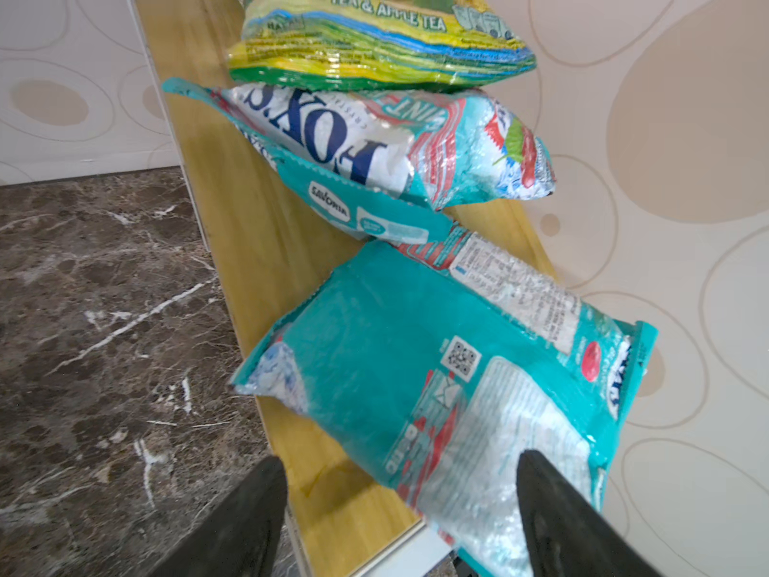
[request] Gripper needs to face the teal packet at [443, 359]. What's the shift across and up/down?
[reply] Right 1.6 cm, up 1.2 cm
[request] Forward gap along the gripper's pointing direction between gripper tips and the teal packet at [443, 359]?
[reply] 3.2 cm
